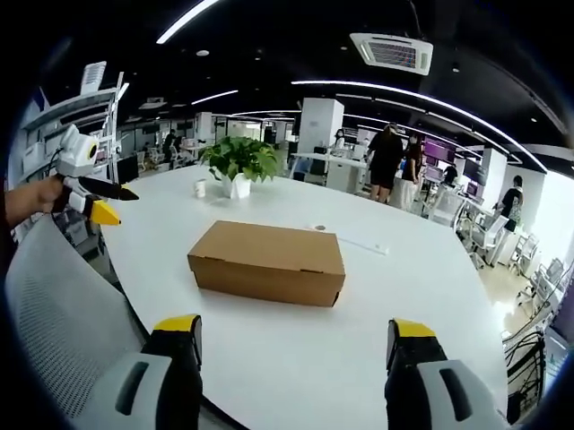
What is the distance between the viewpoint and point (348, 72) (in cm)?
283.7

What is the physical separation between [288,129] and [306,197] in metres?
5.59

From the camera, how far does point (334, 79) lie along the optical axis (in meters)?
3.19

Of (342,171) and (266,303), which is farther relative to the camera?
(342,171)

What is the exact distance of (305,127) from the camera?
5295mm

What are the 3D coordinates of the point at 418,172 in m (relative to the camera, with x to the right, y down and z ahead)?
(1.934, -0.903, 2.388)

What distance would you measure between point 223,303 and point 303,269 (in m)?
0.17

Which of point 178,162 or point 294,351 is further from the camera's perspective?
point 178,162

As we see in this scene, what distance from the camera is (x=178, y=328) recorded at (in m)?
0.08

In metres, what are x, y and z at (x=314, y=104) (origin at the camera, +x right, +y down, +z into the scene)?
(0.631, -3.901, 4.893)

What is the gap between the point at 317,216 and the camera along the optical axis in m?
0.78

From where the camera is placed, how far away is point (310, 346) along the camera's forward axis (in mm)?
277

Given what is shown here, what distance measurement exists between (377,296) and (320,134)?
5752 millimetres

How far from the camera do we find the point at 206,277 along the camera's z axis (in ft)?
1.14

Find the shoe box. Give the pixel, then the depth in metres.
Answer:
(266, 261), 0.333 metres

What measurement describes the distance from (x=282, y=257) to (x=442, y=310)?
427 millimetres

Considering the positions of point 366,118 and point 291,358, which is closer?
point 291,358

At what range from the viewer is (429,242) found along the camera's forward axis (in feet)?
2.20
